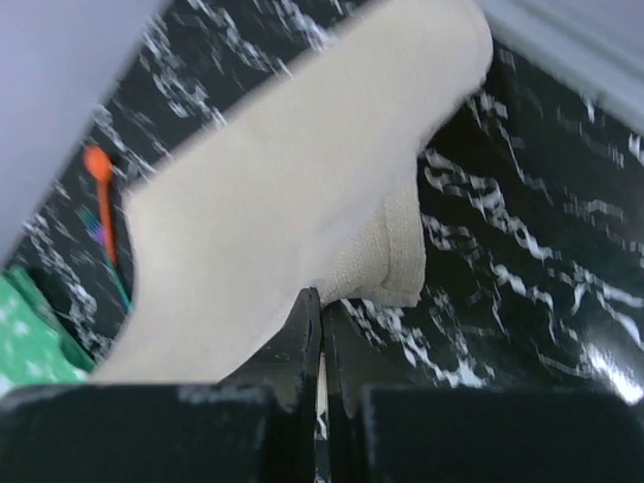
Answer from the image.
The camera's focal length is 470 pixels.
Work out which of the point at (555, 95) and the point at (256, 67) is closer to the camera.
point at (555, 95)
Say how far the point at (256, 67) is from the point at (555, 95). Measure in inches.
13.0
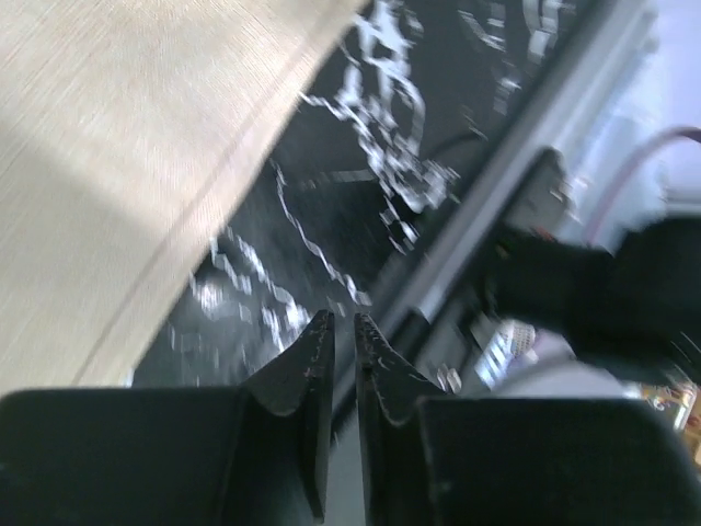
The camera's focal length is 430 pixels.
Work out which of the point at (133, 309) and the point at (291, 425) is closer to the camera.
point at (291, 425)
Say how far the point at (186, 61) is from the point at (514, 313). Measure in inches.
9.2
